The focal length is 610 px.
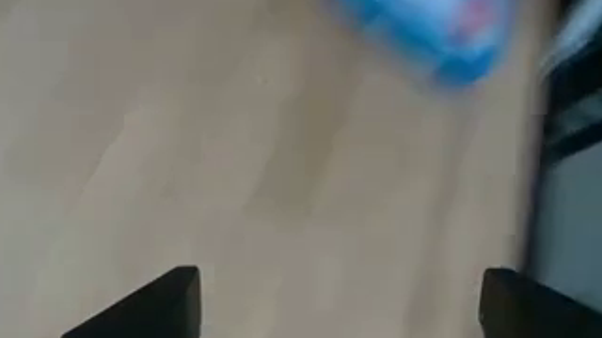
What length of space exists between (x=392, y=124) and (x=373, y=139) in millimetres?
30

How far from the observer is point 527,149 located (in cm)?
61.0

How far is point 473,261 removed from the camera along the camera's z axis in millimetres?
510

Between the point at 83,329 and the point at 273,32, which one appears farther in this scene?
the point at 273,32

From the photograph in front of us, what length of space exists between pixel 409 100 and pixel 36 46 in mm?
311

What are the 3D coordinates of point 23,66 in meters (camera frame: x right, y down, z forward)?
(-0.168, -0.062, 0.364)

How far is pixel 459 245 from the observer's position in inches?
20.05

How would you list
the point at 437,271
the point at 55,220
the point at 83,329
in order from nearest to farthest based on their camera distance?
1. the point at 83,329
2. the point at 55,220
3. the point at 437,271

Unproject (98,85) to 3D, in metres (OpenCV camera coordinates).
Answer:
(-0.130, -0.053, 0.387)

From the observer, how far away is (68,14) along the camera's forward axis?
1.294 feet

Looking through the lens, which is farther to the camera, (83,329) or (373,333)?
(373,333)

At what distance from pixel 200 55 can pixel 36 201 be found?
16.3 cm

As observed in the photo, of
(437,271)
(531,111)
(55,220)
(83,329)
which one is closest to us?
(83,329)

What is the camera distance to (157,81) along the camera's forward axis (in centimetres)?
41.3

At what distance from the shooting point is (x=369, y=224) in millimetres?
467

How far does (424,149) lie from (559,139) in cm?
18.8

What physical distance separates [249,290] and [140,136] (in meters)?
0.122

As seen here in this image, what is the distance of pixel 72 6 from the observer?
0.397 m

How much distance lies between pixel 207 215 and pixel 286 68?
14.8 centimetres

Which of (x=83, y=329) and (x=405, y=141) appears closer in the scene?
(x=83, y=329)

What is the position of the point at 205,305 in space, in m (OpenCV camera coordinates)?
(-0.059, 0.084, 0.372)

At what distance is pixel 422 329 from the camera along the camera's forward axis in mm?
457

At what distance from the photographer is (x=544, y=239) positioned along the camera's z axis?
0.553 meters
